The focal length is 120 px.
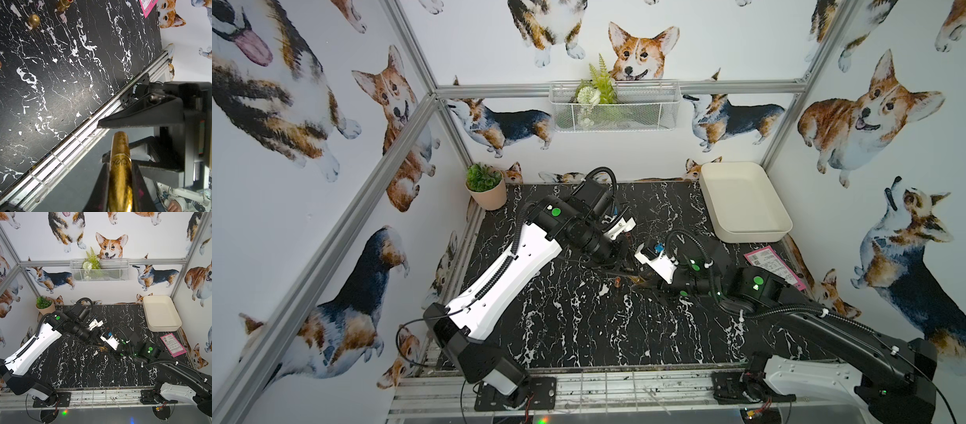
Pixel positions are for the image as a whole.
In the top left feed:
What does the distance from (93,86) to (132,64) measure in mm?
195

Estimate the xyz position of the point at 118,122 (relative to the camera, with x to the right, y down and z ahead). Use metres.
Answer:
(0.012, 0.015, 0.114)

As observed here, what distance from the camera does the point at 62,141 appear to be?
38.1 centimetres

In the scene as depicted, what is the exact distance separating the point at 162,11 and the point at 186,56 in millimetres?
233

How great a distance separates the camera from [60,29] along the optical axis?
12.14 inches

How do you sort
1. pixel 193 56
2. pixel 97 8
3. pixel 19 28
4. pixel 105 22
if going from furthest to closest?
pixel 193 56 > pixel 105 22 > pixel 97 8 > pixel 19 28

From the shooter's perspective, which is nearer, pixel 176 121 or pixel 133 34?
pixel 176 121

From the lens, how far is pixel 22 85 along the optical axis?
0.966ft

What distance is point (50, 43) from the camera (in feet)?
0.998

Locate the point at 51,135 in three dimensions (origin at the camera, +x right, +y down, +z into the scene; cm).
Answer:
(-14.8, 7.8, 35.5)

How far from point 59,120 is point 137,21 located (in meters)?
0.435

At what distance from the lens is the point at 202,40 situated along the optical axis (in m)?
0.459

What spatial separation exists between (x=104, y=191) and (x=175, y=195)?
41.06 inches

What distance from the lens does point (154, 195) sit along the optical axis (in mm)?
899

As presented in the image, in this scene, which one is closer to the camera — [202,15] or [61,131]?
[61,131]

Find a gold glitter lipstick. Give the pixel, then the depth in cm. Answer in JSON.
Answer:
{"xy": [120, 183], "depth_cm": 8.1}

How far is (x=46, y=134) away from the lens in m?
0.347

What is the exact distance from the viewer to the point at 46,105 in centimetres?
33.1
